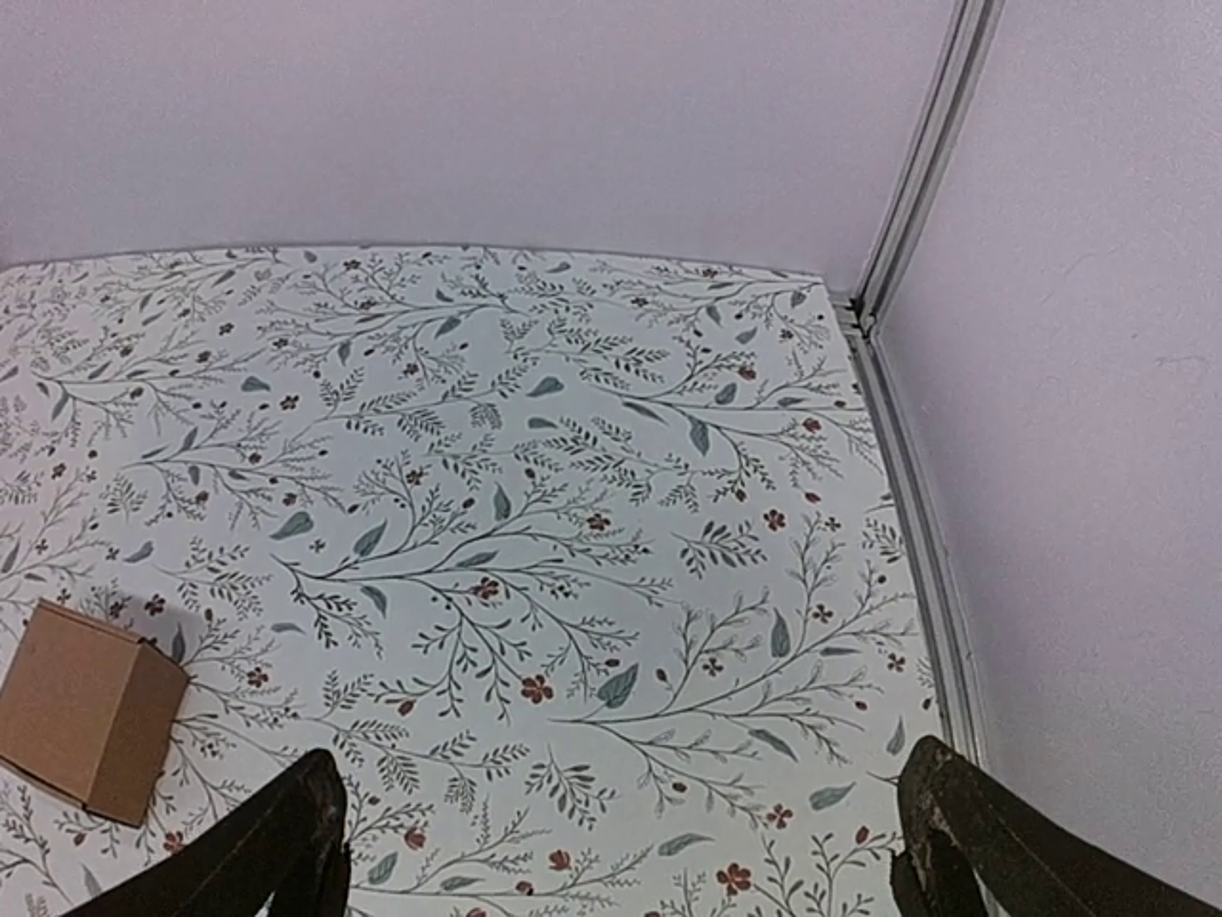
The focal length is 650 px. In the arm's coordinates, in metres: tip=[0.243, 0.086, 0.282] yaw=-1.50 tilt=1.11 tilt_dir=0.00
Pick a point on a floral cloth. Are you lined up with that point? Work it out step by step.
Floral cloth: at (520, 530)
Where the gripper would land, going straight down: (556, 866)
Gap right in the picture ≈ -0.028 m
Gap up in the picture ≈ 0.221 m
Picture right, in the arm's axes = (cos(yaw), sin(yaw)) = (cos(-1.50), sin(-1.50)) = (0.071, -0.997)
Picture up, in the arm's axes = (-sin(yaw), cos(yaw)) = (0.997, 0.071)
Move = gap right × picture right + gap up × picture up = -0.028 × (0.071, -0.997) + 0.221 × (0.997, 0.071) = (0.218, 0.044) m
Target = tip + move = (0.243, 0.086) + (0.218, 0.044) = (0.461, 0.130) m
Length of the move = √(0.218² + 0.044²) = 0.222 m
Lined up (within 0.02 m)? 0.222 ≥ 0.02, so no
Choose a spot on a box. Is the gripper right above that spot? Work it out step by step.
Box: at (90, 696)
Where the gripper would land, going straight down: (556, 866)
Gap right in the picture ≈ -0.275 m
Gap up in the picture ≈ 0.051 m
Picture right, in the arm's axes = (cos(yaw), sin(yaw)) = (cos(-1.50), sin(-1.50)) = (0.071, -0.997)
Picture up, in the arm's axes = (-sin(yaw), cos(yaw)) = (0.997, 0.071)
Move = gap right × picture right + gap up × picture up = -0.275 × (0.071, -0.997) + 0.051 × (0.997, 0.071) = (0.031, 0.278) m
Target = tip + move = (0.243, 0.086) + (0.031, 0.278) = (0.274, 0.364) m
Length of the move = √(0.031² + 0.278²) = 0.280 m
Lined up (within 0.02 m)? 0.280 ≥ 0.02, so no
